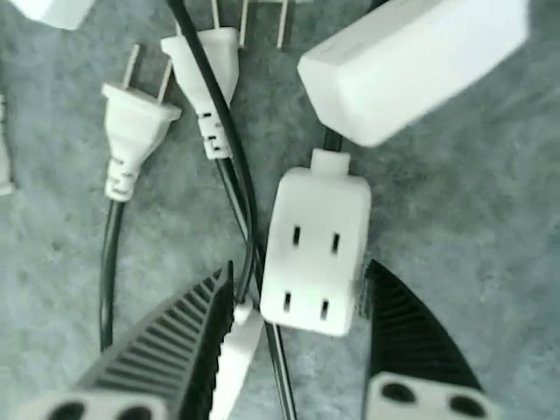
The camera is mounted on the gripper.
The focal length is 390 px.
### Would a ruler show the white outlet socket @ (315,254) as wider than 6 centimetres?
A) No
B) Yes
A) No

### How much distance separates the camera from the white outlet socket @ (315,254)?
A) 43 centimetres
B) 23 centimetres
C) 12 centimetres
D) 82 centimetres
C) 12 centimetres

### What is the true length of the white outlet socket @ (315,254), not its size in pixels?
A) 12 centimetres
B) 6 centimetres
B) 6 centimetres

